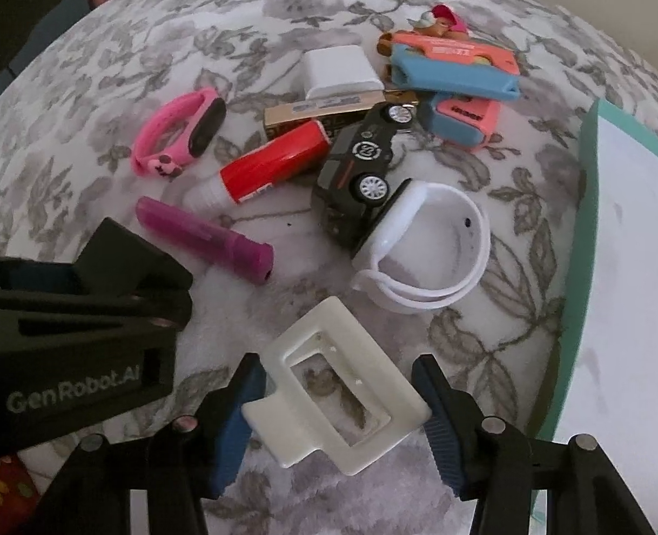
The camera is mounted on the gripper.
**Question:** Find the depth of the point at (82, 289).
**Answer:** about 12.1 cm

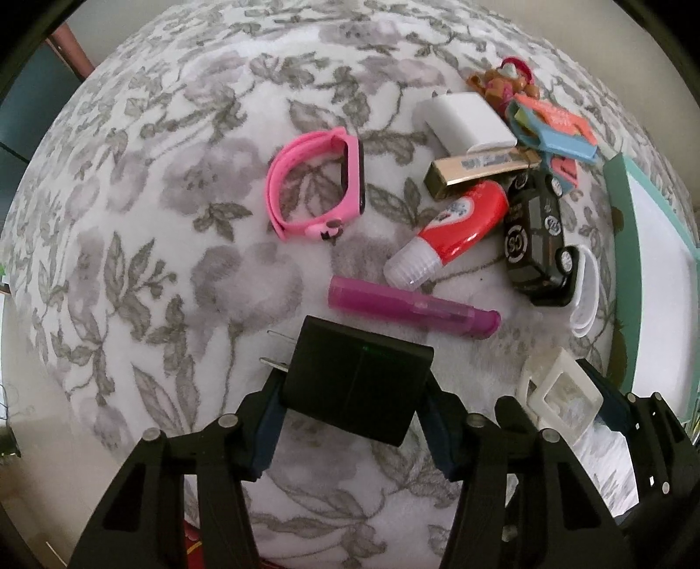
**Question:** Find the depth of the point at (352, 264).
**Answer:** about 13.1 cm

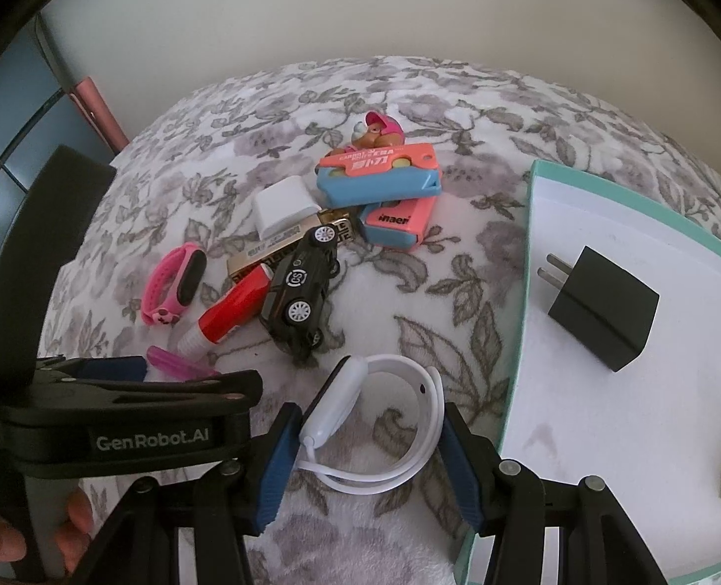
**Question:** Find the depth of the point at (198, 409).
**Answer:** about 7.8 cm

